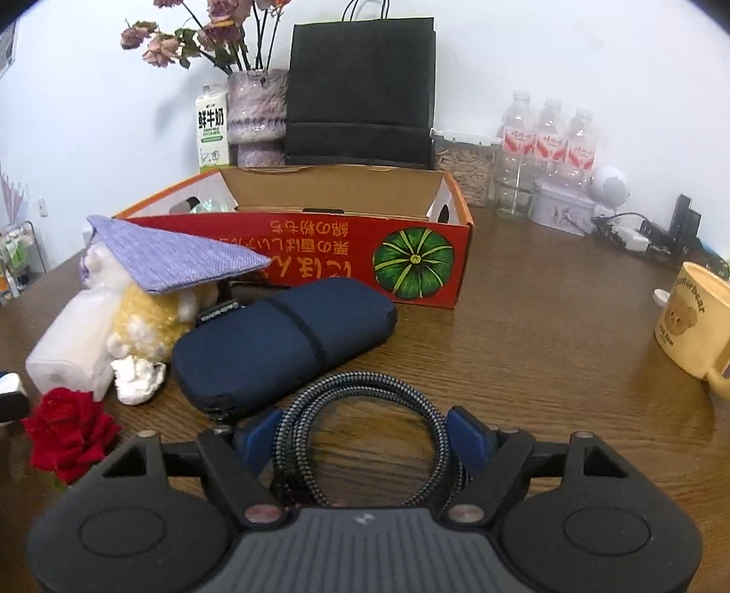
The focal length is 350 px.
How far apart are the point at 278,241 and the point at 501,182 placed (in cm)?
41.7

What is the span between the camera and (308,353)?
181 millimetres

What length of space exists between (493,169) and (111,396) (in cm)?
58.6

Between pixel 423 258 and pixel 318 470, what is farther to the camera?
pixel 423 258

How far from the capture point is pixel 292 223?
0.817 feet

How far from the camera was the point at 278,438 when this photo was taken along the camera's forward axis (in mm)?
120

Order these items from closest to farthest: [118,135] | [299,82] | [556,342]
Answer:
[556,342] < [299,82] < [118,135]

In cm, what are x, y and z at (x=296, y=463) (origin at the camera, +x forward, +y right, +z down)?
(11.6, -2.6, 6.2)

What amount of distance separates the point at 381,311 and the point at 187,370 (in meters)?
0.123

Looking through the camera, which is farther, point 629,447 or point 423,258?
point 423,258

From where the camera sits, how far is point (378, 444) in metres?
0.161

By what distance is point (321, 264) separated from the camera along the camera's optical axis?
264 millimetres

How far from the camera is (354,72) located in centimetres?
49.9

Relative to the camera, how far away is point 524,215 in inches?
20.19

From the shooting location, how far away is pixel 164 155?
78.2 centimetres

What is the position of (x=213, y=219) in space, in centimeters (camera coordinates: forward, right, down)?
(25.4, -12.1, -6.4)

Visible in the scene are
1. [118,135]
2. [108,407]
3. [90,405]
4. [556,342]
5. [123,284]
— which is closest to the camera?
[90,405]

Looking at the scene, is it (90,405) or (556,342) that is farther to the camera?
(556,342)

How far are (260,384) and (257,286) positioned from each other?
0.142 m

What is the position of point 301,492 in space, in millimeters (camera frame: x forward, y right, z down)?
(112, -24, 72)

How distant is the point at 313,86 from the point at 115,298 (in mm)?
502

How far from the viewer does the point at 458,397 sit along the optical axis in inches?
7.54

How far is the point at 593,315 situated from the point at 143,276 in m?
0.366
